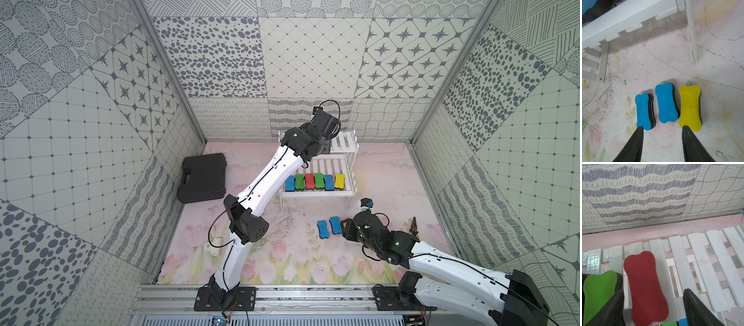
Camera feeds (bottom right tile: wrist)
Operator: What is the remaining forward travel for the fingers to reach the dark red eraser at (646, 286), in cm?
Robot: I'd say 0.6 cm.
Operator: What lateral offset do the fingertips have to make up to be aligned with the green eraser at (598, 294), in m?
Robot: 0.058 m to the left, more or less.
